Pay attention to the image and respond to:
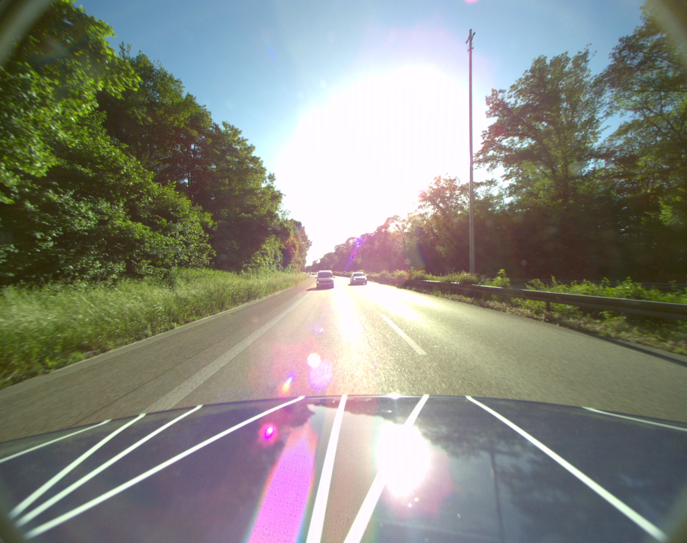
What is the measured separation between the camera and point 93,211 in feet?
29.0

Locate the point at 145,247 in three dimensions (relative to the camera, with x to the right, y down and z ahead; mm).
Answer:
(-8725, -1164, 10566)

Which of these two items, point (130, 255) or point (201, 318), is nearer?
point (201, 318)

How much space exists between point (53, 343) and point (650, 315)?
1156 centimetres

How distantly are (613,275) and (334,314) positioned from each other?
26.1 metres

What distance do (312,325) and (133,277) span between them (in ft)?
32.4

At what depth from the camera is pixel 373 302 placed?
13.3 metres

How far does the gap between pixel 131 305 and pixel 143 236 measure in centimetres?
444

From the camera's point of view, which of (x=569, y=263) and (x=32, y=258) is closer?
(x=32, y=258)

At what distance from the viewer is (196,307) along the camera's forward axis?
912 cm

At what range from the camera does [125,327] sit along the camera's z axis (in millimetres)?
6063

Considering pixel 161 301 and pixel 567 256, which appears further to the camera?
pixel 567 256

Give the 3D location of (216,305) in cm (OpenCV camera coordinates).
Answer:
(-548, 133, 1029)

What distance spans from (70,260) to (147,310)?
138 inches

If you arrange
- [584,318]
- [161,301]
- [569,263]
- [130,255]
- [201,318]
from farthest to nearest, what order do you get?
1. [569,263]
2. [130,255]
3. [201,318]
4. [161,301]
5. [584,318]

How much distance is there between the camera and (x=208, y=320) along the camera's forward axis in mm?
9280

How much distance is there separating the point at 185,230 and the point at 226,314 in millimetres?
6587

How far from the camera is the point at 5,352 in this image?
3.85 m

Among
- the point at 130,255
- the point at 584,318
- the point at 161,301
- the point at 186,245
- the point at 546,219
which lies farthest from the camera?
the point at 546,219

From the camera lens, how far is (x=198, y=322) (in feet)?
28.7

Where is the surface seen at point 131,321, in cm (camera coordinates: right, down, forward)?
(-557, 123, 629)

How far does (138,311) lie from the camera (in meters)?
6.69

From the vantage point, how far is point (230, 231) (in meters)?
25.7
